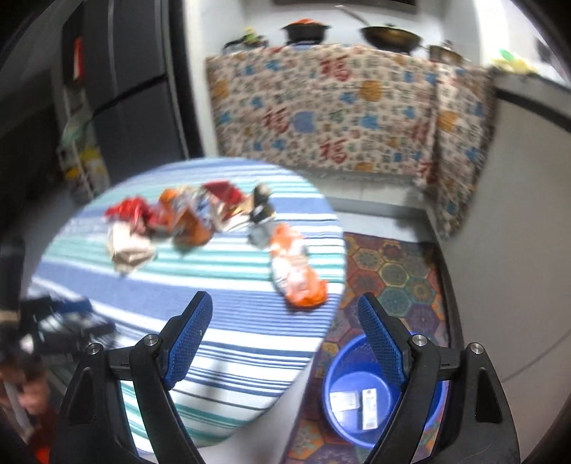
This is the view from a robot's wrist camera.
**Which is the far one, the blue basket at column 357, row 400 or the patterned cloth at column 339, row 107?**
The patterned cloth

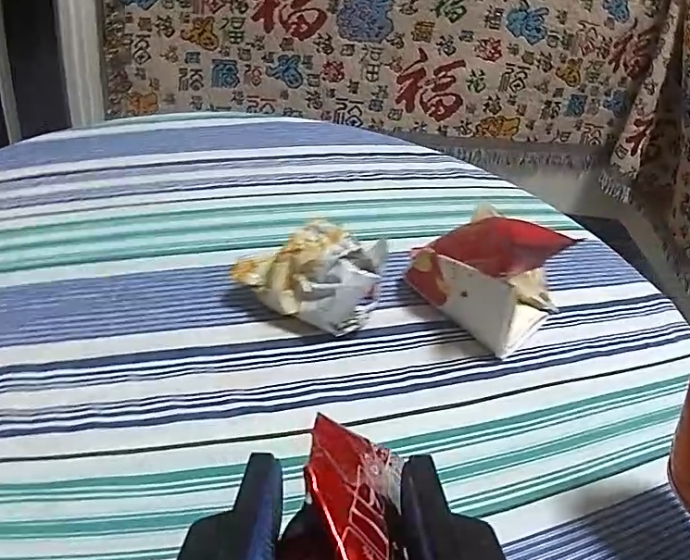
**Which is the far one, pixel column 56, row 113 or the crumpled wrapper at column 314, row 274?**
Pixel column 56, row 113

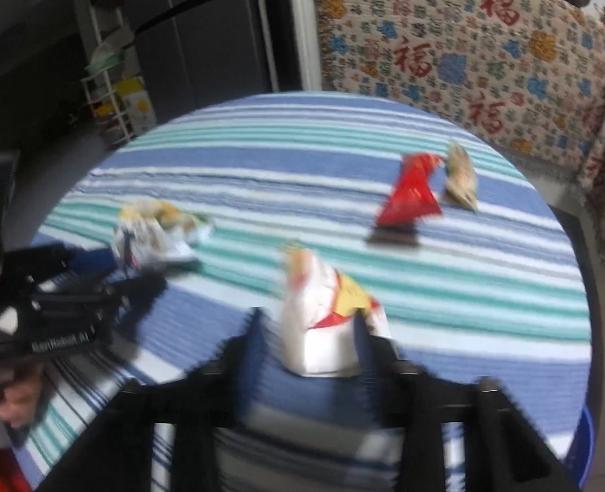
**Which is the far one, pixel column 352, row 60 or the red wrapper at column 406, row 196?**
Pixel column 352, row 60

